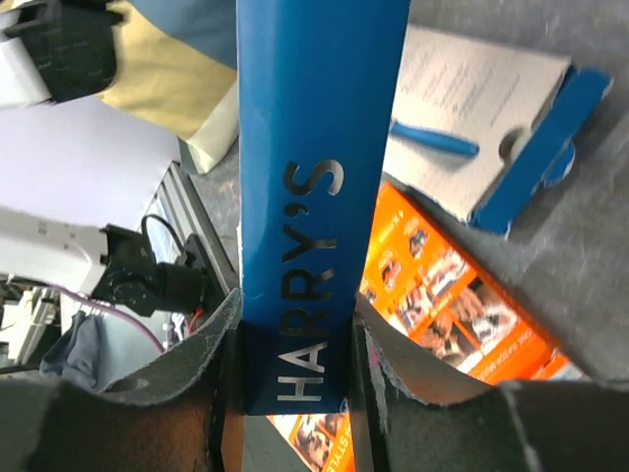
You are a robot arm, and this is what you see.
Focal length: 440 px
Operator: How far does the point at (429,379) lie from the point of view of this shot?
Robot: 7.4 centimetres.
Operator: Is the point at (453,52) set back farther from the camera than the point at (307,190)? Write 1 for yes and 0 for no.
Robot: 1
Operator: What's the length of the vector from the blue box located at (318,180) to the point at (453,52)?
Robot: 28.9 centimetres.
